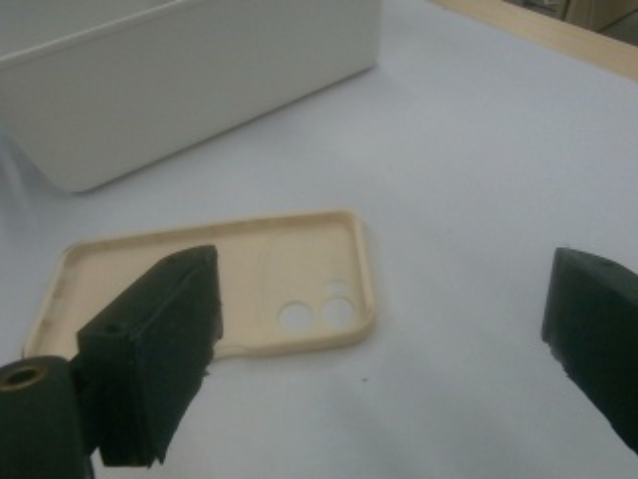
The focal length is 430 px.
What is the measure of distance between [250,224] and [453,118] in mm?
163

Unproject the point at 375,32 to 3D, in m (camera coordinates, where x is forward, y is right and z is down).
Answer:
(0.332, 0.044, -0.159)

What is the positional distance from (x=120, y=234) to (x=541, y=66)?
33.0cm

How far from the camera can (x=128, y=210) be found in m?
0.279

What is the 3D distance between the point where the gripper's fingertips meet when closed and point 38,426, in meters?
0.077

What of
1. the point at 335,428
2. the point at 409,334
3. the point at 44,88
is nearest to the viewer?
the point at 335,428

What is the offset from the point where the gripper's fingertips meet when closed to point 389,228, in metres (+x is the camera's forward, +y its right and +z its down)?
(0.133, 0.025, -0.013)

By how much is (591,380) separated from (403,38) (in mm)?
367

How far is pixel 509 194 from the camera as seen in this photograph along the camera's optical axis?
0.818ft

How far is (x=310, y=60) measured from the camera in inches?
12.48

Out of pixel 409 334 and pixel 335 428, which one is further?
pixel 409 334

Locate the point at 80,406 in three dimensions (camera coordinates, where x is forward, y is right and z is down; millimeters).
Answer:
(67, -36, 25)

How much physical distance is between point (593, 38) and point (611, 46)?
0.022 m

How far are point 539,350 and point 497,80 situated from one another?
0.224 meters

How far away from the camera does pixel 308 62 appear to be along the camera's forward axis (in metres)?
0.317

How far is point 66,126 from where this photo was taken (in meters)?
0.258

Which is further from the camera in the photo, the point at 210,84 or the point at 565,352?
the point at 210,84

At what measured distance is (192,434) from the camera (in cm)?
18.5

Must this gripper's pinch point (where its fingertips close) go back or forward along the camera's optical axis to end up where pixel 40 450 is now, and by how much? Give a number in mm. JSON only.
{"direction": "back", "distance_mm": 61}

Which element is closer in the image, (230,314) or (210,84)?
(230,314)

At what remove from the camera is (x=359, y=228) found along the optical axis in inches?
9.49

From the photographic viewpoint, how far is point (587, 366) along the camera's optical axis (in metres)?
0.081

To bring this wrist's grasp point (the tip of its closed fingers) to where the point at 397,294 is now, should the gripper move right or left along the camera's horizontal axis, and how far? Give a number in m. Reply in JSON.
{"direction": "right", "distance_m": 0.024}

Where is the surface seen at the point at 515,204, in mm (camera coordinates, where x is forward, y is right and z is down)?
(244, 114, -20)

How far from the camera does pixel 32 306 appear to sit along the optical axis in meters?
0.239

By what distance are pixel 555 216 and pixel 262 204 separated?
6.71 inches

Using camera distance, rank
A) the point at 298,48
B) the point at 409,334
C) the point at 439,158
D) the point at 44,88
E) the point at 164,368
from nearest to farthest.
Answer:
the point at 164,368 < the point at 409,334 < the point at 44,88 < the point at 439,158 < the point at 298,48
